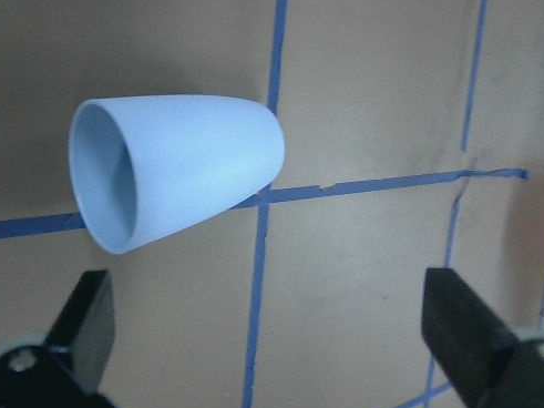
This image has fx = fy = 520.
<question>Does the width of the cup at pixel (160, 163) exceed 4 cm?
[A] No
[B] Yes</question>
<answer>B</answer>
